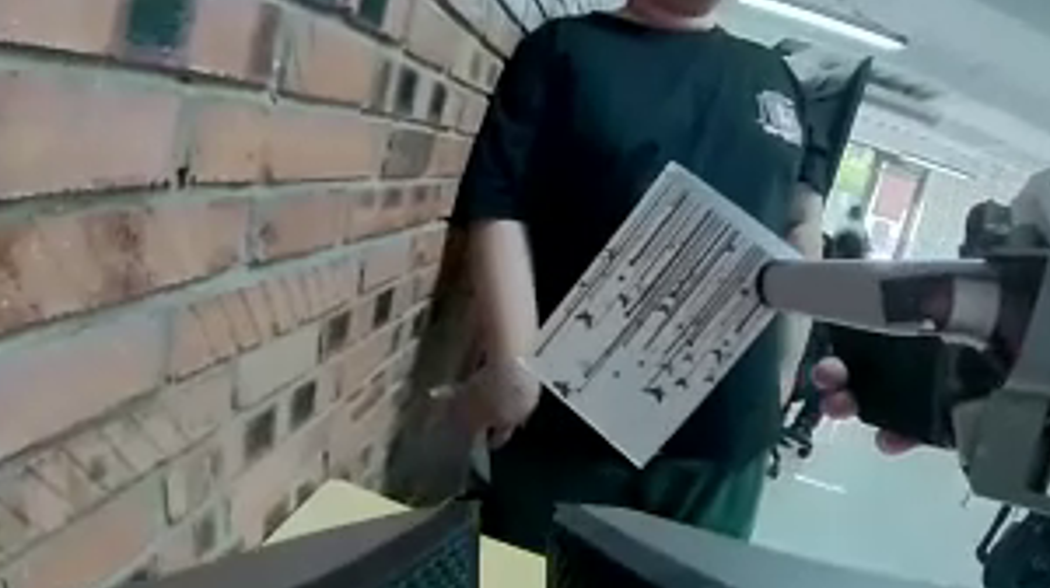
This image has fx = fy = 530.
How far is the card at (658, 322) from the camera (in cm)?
27.9
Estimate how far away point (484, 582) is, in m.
0.477
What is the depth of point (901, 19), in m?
3.045
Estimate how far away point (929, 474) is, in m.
2.418
